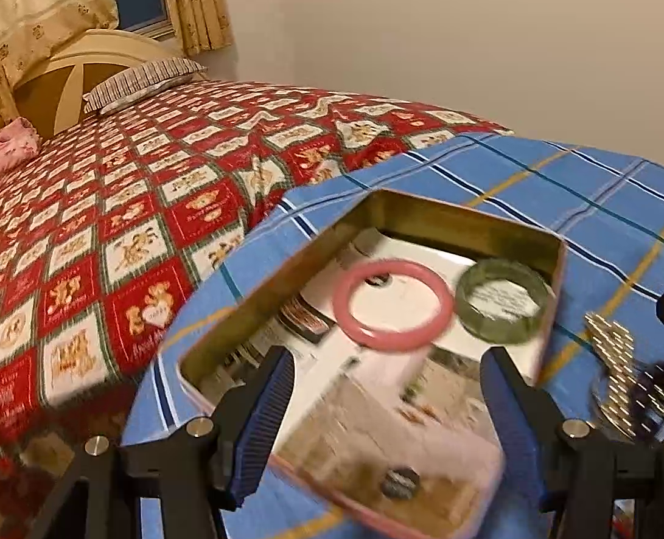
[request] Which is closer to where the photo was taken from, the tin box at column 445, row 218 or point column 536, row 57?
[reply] tin box at column 445, row 218
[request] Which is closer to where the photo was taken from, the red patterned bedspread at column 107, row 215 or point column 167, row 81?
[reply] red patterned bedspread at column 107, row 215
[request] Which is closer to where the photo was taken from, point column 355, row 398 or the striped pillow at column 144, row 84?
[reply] point column 355, row 398
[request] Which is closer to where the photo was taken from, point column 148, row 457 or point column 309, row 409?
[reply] point column 148, row 457
